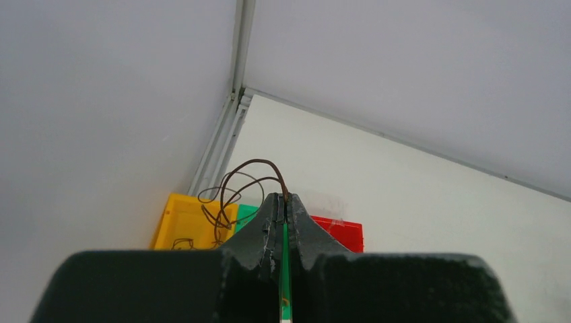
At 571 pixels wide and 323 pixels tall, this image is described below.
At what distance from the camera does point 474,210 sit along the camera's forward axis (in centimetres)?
74.3

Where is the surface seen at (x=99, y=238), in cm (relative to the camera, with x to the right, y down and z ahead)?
(-20.3, 8.0, 30.8)

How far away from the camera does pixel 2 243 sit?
0.185 m

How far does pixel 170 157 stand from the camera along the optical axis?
453 millimetres

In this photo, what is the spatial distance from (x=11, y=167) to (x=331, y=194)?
22.34 inches

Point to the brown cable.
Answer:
(236, 180)

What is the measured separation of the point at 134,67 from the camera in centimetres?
27.7

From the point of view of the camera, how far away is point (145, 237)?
1.470ft

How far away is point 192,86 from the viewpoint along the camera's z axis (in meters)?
0.460

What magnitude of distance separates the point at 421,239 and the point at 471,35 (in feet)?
1.428

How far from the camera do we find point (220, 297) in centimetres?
3.1

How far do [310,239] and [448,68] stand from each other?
639mm

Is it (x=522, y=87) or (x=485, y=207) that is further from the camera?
(x=485, y=207)

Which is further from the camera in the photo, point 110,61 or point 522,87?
point 522,87

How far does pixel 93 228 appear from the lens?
290mm

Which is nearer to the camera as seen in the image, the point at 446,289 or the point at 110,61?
the point at 446,289

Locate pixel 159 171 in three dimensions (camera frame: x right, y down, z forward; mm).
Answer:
(-190, 12, 426)

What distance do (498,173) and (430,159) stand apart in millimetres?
223
